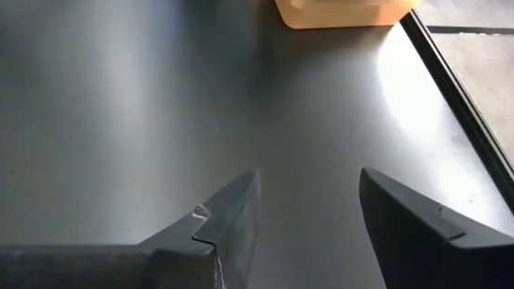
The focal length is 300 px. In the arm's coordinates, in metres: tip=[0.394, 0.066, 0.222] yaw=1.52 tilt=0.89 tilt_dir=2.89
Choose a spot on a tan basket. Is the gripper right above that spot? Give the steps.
Tan basket: pixel (309, 13)
Going straight down, the gripper lands at: (244, 255)
Error right in the picture ≈ 0.069 m
Error up in the picture ≈ 0.342 m
Picture right, in the arm's axes = (cos(yaw), sin(yaw)) = (cos(1.52), sin(1.52)) = (0.051, 0.999)
Picture up, in the arm's axes = (-sin(yaw), cos(yaw)) = (-0.999, 0.051)
Move = error right × picture right + error up × picture up = 0.069 × (0.051, 0.999) + 0.342 × (-0.999, 0.051) = (-0.338, 0.086) m
Goal = tip + move = (0.394, 0.066) + (-0.338, 0.086) = (0.056, 0.152) m
Length of the move = √((-0.338)² + 0.086²) = 0.349 m
Lined up (within 0.02 m)? 0.349 ≥ 0.02, so no
